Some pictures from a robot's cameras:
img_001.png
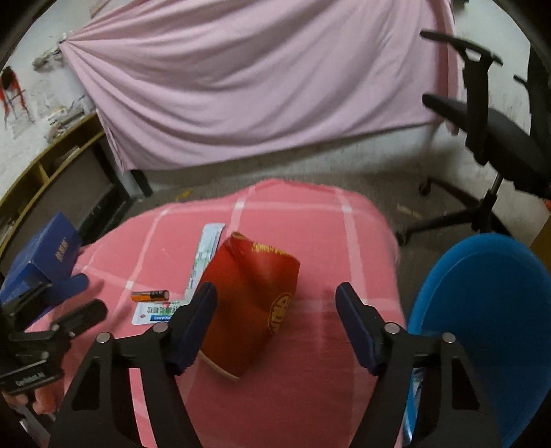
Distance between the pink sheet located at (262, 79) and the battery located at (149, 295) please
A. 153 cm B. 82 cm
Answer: B
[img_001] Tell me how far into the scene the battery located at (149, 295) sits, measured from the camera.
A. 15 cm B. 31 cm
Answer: A
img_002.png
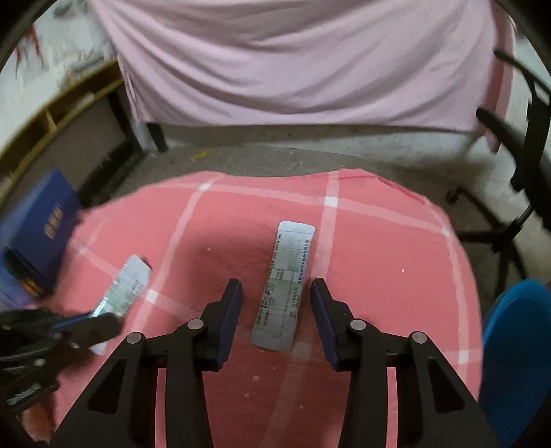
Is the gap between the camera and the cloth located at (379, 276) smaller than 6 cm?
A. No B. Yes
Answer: A
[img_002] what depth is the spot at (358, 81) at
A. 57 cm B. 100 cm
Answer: A
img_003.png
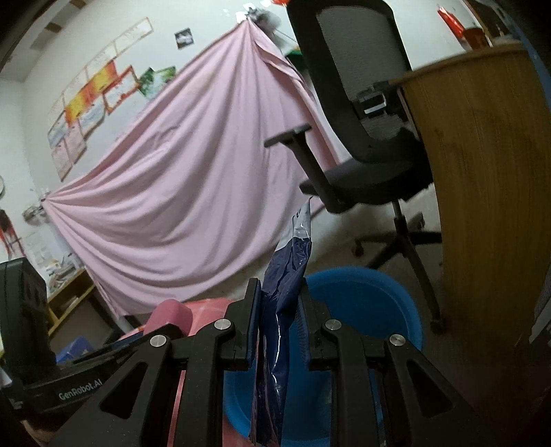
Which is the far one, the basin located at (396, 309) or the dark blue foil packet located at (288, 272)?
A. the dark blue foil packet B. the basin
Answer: B
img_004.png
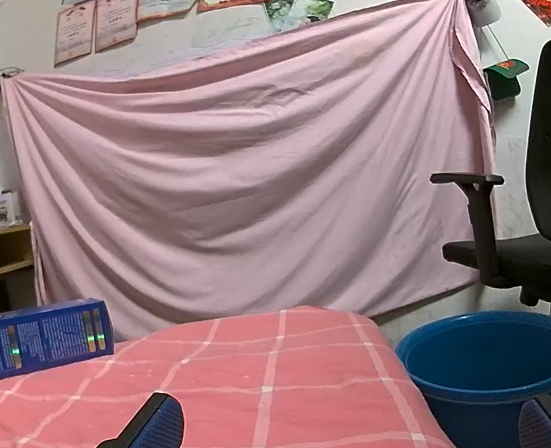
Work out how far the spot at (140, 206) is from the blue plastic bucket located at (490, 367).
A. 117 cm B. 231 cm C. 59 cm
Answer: A
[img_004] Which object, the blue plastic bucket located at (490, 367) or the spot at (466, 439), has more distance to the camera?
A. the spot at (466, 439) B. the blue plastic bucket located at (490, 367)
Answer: B
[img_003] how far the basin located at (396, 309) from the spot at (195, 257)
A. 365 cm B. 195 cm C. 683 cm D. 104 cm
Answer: D
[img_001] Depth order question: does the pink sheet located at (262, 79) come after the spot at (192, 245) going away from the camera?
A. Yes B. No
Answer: A
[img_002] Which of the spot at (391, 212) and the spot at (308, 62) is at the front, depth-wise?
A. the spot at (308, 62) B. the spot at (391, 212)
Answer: B
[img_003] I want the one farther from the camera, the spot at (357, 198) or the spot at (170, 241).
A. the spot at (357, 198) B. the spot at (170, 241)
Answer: B
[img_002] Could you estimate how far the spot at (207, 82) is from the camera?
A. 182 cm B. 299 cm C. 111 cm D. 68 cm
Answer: D
